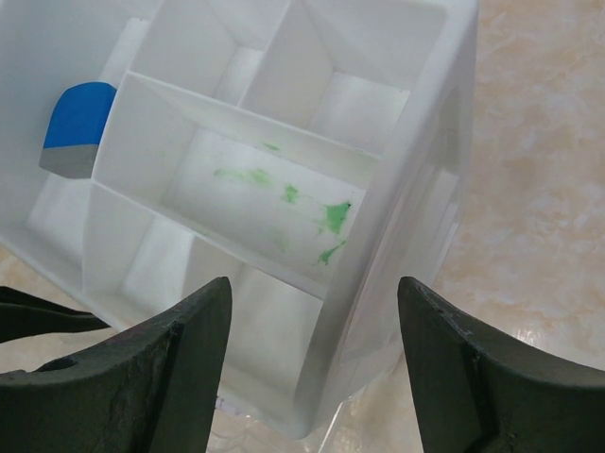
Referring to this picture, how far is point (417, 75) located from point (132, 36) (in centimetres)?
19.0

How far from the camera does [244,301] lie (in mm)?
197

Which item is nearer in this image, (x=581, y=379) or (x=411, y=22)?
(x=581, y=379)

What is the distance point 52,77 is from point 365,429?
0.352 metres

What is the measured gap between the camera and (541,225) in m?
0.341

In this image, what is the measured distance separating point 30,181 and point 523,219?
370 millimetres

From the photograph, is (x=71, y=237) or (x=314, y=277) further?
(x=71, y=237)

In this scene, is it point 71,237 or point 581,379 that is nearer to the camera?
point 581,379

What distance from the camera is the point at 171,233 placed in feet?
0.725

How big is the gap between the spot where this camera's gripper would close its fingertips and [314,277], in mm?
38

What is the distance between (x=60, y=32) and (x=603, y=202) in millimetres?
411

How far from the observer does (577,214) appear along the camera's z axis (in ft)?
1.093

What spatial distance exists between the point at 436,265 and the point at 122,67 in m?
0.282

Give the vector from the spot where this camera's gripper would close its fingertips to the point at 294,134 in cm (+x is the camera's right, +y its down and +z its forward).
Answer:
(-0.7, -5.5, 0.2)

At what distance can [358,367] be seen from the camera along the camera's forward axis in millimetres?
183

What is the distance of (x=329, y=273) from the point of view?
0.185 metres

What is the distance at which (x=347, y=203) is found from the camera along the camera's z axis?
0.186 m

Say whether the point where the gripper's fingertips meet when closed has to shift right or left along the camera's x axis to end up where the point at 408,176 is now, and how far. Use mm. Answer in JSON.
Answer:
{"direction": "right", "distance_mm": 29}

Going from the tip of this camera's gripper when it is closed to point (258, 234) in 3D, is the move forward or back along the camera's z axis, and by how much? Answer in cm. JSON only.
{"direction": "forward", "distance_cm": 5.3}

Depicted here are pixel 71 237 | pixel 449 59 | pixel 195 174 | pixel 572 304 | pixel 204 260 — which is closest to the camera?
pixel 449 59

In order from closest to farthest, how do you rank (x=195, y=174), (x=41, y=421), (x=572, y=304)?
(x=41, y=421) → (x=195, y=174) → (x=572, y=304)

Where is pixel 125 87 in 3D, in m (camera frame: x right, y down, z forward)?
(-0.077, -0.061, 0.181)

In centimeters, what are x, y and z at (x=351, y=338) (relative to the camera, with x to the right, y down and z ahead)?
(1.8, 4.1, 14.7)

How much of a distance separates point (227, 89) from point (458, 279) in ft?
0.831

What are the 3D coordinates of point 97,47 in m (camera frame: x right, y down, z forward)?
(-0.126, -0.110, 0.257)

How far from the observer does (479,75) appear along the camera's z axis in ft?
1.273

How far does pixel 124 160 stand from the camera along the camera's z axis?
19.6 cm
